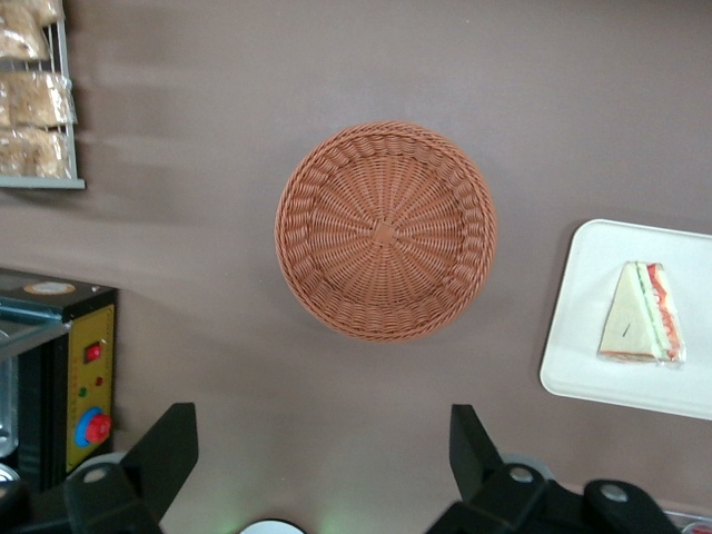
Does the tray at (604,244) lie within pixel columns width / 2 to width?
Yes
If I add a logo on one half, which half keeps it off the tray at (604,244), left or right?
Left
